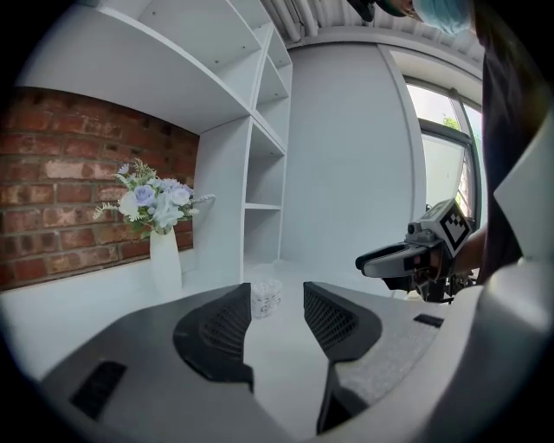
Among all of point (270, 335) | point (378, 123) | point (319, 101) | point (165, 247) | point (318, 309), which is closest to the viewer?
point (318, 309)

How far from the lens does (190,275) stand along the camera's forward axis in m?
0.385

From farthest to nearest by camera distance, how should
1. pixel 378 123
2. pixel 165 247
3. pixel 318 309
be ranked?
pixel 378 123 > pixel 165 247 > pixel 318 309

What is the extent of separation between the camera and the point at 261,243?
626 millimetres

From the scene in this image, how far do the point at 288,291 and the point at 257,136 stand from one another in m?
0.521

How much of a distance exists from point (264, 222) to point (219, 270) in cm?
30.0

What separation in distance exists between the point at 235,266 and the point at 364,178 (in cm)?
76.7

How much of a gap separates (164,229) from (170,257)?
7.5 cm

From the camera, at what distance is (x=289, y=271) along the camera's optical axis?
1.703 ft

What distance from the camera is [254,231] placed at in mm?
638

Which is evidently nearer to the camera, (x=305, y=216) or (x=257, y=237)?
(x=257, y=237)

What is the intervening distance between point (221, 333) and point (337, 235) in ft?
2.512

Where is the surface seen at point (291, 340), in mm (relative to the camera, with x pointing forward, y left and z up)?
(209, -26, -243)

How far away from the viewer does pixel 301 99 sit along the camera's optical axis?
727 mm

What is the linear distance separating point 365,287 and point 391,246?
312mm

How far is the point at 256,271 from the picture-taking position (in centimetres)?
46.7

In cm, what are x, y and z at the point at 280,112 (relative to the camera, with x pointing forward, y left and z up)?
(54.2, -0.8, 53.8)

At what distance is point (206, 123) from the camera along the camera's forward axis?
1.071ft

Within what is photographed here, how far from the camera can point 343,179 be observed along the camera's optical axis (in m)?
0.691

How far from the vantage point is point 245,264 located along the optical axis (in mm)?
512

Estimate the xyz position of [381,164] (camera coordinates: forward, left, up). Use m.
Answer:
(0.594, -0.581, 0.317)

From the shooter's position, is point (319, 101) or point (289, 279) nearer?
point (289, 279)

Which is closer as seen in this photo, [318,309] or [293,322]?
[318,309]
